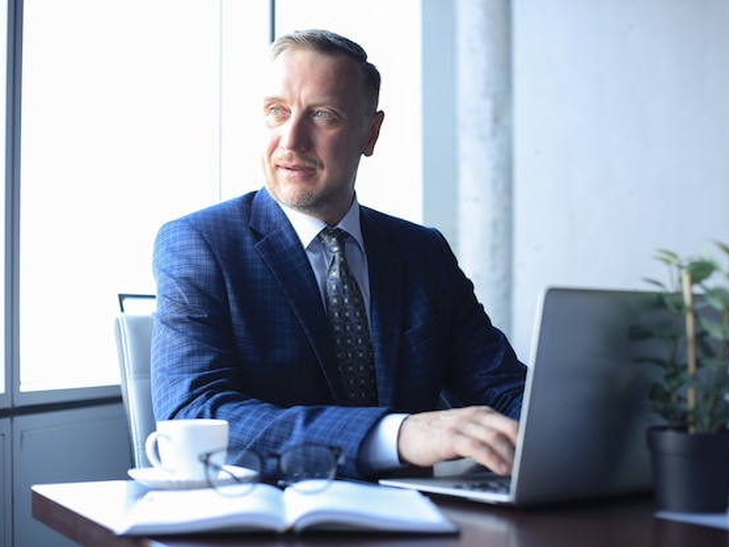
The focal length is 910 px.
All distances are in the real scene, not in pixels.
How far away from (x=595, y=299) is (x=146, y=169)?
6.87 ft

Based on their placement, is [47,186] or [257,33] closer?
[47,186]

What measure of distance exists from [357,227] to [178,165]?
45.5 inches

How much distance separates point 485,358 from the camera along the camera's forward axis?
6.91ft

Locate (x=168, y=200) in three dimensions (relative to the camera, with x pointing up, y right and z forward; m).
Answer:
(0.24, -0.65, 3.01)

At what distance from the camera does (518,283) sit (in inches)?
147

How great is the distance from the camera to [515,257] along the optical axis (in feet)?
12.3

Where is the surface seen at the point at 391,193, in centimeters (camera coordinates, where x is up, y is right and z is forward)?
(35, 12, 395)

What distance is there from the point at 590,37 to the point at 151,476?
2.88 meters

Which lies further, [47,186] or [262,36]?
[262,36]

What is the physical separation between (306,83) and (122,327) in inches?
26.3

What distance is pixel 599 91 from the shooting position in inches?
140

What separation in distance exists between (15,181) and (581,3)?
2.36 meters

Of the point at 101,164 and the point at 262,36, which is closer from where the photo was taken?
the point at 101,164

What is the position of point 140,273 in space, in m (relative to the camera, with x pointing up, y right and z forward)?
(0.00, -0.70, 2.85)

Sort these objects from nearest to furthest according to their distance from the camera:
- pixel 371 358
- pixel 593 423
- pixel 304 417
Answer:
pixel 593 423 < pixel 304 417 < pixel 371 358

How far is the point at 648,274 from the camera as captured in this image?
3.43m

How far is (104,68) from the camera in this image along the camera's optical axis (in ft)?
8.95

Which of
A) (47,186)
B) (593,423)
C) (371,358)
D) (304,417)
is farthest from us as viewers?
(47,186)

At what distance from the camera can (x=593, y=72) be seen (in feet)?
11.7

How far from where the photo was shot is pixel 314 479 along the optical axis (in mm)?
1180

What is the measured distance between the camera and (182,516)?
0.96 metres

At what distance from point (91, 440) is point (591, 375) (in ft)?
5.83
